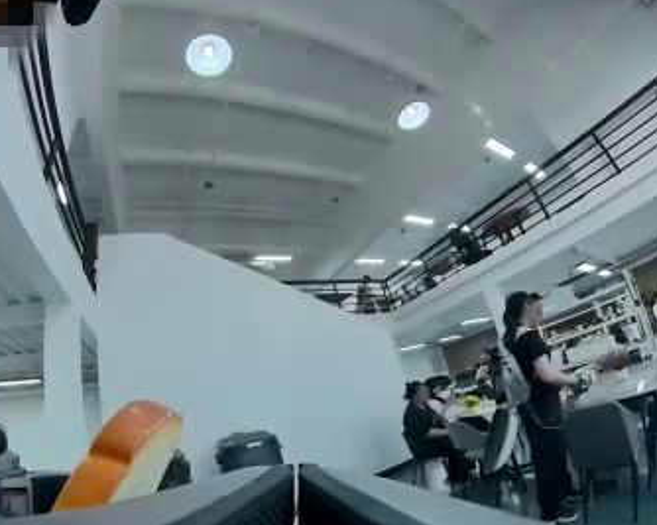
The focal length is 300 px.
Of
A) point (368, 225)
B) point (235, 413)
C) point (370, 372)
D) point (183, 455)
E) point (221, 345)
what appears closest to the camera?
point (183, 455)

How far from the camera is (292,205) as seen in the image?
7417mm

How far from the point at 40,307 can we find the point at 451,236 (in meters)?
6.428

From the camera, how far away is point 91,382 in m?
3.578

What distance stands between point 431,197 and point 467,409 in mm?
6155

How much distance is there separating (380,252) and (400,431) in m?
6.394

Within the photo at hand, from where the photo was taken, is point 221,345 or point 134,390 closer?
point 134,390

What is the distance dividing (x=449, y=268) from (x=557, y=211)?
241.2 cm

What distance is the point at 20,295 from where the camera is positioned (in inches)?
74.21

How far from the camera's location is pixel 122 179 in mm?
5146

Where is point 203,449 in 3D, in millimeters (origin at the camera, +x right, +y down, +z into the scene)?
(-1245, 1856, 2439)

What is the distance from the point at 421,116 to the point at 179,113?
401.5 cm

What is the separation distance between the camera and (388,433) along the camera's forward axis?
11.736 ft

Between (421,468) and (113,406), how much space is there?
11.699 feet

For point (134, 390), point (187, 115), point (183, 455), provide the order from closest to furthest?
point (183, 455) < point (134, 390) < point (187, 115)

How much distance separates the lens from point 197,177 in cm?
589.6

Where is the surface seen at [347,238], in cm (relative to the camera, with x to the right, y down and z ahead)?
(53.6, -68.1, 862.5)

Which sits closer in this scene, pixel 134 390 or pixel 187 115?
pixel 134 390

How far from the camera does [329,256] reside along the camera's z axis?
931.6 cm

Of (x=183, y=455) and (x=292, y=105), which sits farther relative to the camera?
(x=292, y=105)

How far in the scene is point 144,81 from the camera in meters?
4.019

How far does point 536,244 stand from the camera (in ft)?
13.731

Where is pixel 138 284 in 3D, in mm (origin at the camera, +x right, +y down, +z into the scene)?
(-2160, 185, 3003)
